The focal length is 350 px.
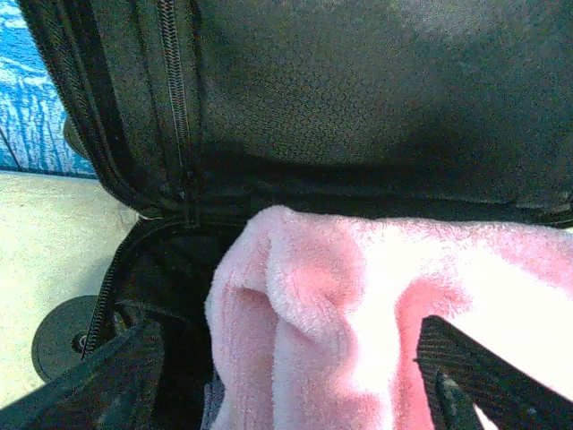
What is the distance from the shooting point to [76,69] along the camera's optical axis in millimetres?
137

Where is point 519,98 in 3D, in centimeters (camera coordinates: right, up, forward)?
(12.8, 6.5, 19.1)

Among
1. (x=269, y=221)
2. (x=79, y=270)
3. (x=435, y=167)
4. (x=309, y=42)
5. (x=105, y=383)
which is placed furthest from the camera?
(x=79, y=270)

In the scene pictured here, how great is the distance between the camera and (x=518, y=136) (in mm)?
216

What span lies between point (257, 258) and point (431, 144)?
0.508 feet

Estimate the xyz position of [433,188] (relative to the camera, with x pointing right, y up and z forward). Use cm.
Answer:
(10.5, 1.9, 25.2)

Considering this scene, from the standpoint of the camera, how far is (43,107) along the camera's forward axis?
26.9 centimetres

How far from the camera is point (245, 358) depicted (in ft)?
0.38

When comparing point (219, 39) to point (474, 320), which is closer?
point (474, 320)

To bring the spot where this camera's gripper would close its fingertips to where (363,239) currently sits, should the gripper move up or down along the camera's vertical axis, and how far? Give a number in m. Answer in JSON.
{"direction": "up", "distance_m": 0.024}

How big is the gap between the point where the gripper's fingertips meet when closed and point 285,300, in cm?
1.2

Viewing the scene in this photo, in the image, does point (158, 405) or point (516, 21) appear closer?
point (516, 21)

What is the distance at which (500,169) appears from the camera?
241 millimetres

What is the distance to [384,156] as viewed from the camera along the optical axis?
0.725 feet

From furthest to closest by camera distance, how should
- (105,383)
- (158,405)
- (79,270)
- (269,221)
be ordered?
1. (79,270)
2. (158,405)
3. (269,221)
4. (105,383)

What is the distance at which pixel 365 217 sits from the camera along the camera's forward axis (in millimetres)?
242

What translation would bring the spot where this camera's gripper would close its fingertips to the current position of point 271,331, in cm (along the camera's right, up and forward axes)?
(-0.6, -0.5, 2.0)

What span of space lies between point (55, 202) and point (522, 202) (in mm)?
386

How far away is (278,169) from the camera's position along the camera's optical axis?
224 millimetres

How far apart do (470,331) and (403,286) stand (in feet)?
0.09

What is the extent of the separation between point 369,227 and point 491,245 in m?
0.05

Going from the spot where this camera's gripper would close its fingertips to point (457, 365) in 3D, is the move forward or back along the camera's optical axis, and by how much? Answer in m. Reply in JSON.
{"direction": "back", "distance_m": 0.023}

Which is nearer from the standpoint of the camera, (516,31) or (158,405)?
(516,31)

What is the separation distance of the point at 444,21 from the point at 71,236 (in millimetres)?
301

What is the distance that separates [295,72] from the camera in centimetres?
16.7

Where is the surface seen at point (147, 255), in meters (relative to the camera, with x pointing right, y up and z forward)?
(-0.083, -0.024, 0.206)

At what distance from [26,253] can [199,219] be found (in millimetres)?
162
